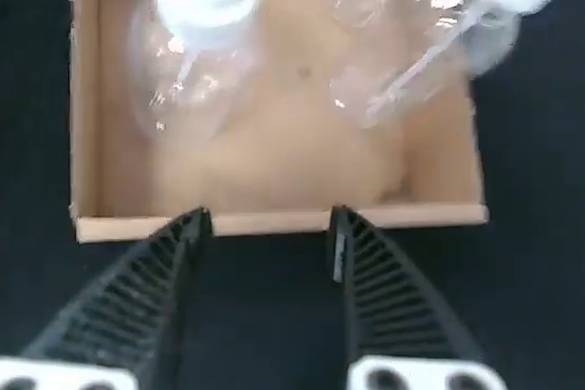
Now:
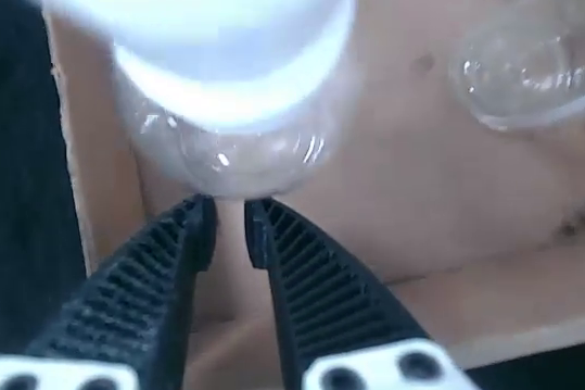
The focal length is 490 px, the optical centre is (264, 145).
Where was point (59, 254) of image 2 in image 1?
[31, 155]
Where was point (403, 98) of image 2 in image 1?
[293, 93]
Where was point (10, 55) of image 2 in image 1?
[24, 8]
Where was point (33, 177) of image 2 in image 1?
[23, 96]
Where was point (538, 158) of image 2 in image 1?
[370, 146]
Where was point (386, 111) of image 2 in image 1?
[282, 99]
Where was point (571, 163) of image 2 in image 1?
[389, 153]
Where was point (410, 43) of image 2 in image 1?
[303, 61]
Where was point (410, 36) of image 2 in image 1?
[303, 56]
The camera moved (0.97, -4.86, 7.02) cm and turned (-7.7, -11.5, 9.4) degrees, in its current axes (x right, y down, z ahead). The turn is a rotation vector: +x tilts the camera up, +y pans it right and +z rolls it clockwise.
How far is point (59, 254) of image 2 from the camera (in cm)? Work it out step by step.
Same point in image 1: (31, 155)
Lens distortion: small
Without the rotation = (31, 155) rotated by (7.7, 11.5, -9.4) degrees = (141, 118)
Parallax in y = 118 - 254 = -136 px
Pixels from centre = 118 - 145 = -27 px
Depth = (focal length × move down - pixels from centre × move ahead) / parallax = (490 × (-4.86) - (-27) × 7.02) / (-136) = (-2381.4 - (-189.54)) / (-136) = -2191.86 / (-136) = 16.1 cm
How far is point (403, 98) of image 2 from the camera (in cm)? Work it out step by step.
Same point in image 1: (293, 93)
Lens distortion: small
Without the rotation = (293, 93) rotated by (7.7, 11.5, -9.4) degrees = (381, 10)
Parallax in y = 10 - 98 = -88 px
Pixels from centre = 10 - 145 = -135 px
Depth = (focal length × move down - pixels from centre × move ahead) / parallax = (490 × (-4.86) - (-135) × 7.02) / (-88) = (-2381.4 - (-947.7)) / (-88) = -1433.7 / (-88) = 16.3 cm
